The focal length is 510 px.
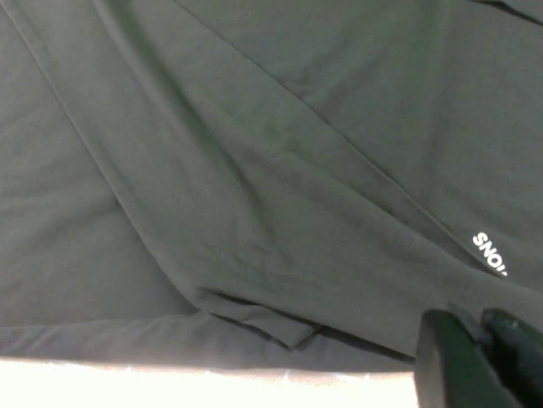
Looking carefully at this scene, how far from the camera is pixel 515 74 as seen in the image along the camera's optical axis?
383mm

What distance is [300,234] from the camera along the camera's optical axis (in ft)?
1.131

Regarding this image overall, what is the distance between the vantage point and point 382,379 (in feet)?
1.021

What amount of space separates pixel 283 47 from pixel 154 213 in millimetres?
161

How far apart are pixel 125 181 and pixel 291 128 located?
0.406ft

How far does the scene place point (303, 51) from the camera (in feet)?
1.299

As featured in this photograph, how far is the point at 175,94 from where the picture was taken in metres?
0.386

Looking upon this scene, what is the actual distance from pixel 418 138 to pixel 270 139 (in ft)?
0.347

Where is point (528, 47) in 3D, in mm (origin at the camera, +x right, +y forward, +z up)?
(194, 390, 118)

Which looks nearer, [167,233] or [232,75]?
[167,233]

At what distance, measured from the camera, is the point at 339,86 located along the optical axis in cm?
38.4

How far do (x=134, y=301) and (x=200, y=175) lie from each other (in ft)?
0.315

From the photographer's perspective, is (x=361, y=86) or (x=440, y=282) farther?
(x=361, y=86)

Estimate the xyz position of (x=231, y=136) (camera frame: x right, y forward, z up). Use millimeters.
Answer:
(-29, 373, 49)

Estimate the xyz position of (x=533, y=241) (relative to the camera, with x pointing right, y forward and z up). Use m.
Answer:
(0.173, 0.339, -0.025)

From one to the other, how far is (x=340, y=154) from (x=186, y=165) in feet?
0.361

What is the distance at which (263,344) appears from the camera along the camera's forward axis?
32.1 cm

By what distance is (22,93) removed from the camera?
0.390 m

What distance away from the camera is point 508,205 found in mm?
348

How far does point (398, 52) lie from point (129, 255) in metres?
0.247

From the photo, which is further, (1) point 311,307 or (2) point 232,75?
(2) point 232,75
